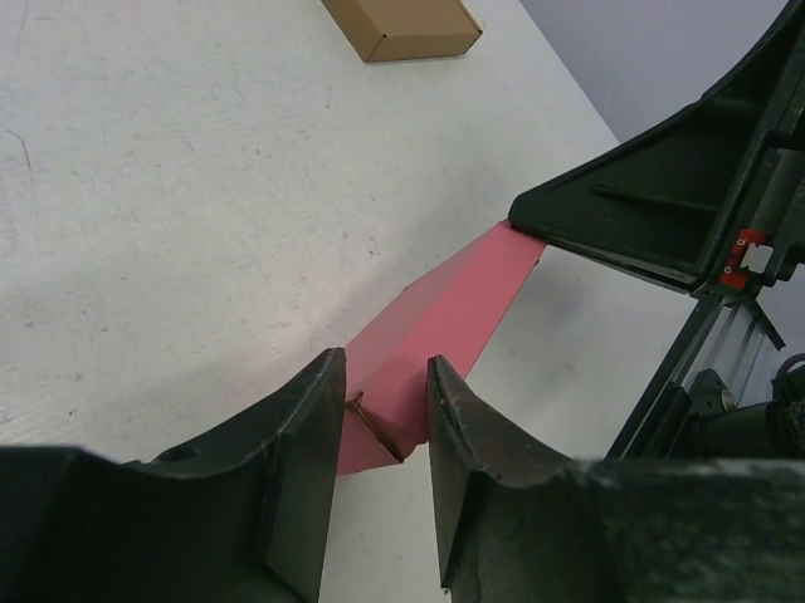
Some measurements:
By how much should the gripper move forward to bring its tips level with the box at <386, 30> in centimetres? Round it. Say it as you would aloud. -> twenty-eight centimetres
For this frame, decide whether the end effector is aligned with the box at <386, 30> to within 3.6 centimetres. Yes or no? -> yes
